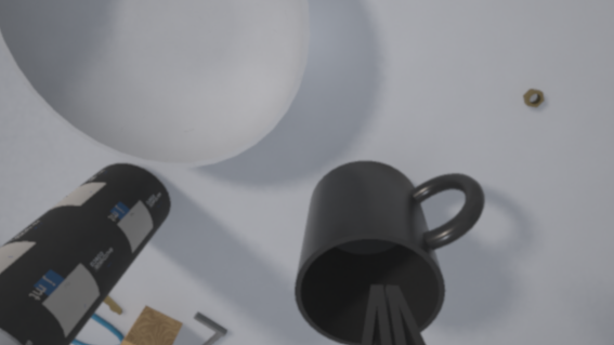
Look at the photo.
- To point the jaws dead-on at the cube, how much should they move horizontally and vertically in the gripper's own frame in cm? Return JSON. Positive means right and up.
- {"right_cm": -15.6, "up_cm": -17.8}
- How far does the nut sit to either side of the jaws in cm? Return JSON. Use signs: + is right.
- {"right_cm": 10.5}
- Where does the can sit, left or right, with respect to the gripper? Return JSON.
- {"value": "left"}
